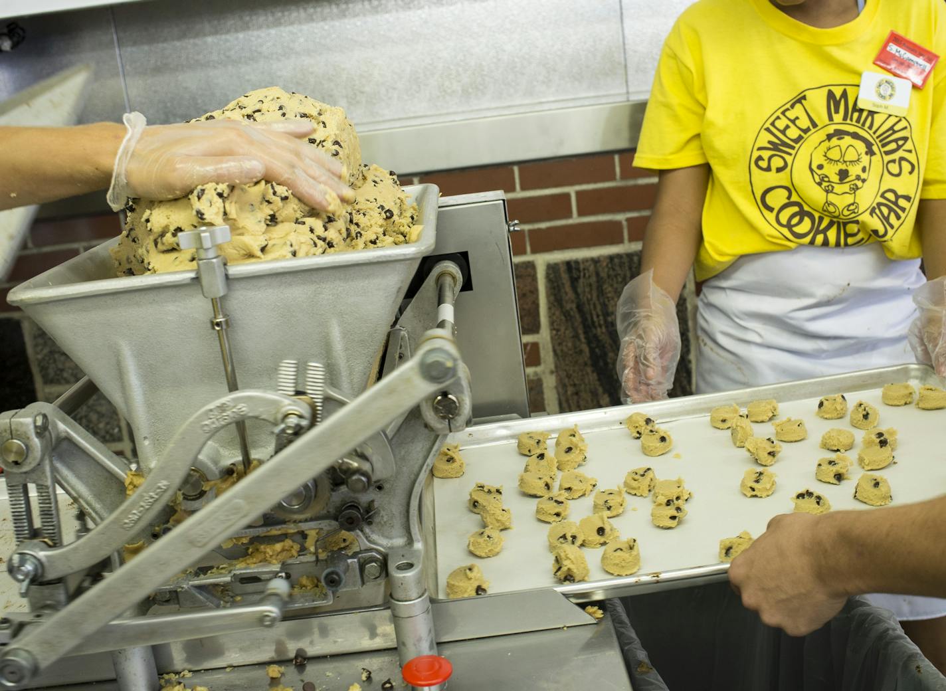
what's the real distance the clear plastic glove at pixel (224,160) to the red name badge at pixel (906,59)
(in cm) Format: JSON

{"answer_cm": 103.2}

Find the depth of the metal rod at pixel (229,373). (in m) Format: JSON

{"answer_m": 1.036}

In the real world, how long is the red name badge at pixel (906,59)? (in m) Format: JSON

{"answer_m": 0.074}

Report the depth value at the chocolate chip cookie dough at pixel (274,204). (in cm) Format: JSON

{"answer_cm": 112.5}

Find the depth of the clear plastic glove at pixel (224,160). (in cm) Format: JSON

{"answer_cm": 109.5}

